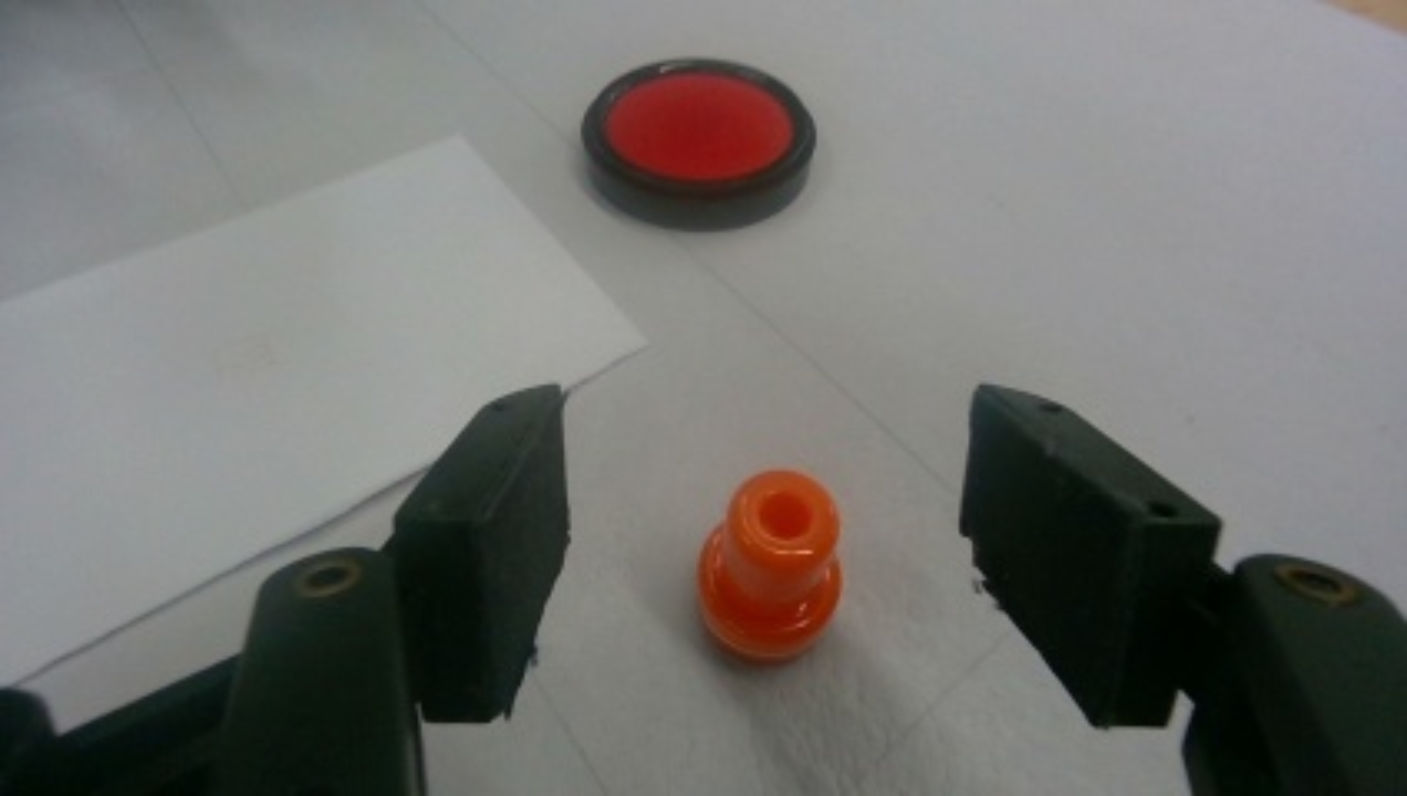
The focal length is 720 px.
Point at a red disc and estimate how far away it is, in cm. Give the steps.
Pixel: (695, 124)
Edge pixels: (605, 127), (791, 127)
Apparent span = 791 − 605 = 186 px
Real span ≈ 5.5 cm
Depth = focal length × real span ÷ apparent span = 720 × 5.5 ÷ 186 = 21.3 cm
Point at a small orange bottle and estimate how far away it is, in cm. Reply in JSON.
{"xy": [768, 565], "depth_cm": 11.0}
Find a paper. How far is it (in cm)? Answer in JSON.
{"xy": [257, 369], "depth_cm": 17.2}
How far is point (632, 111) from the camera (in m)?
0.22
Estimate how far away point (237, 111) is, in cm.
23.3
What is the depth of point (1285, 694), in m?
0.05
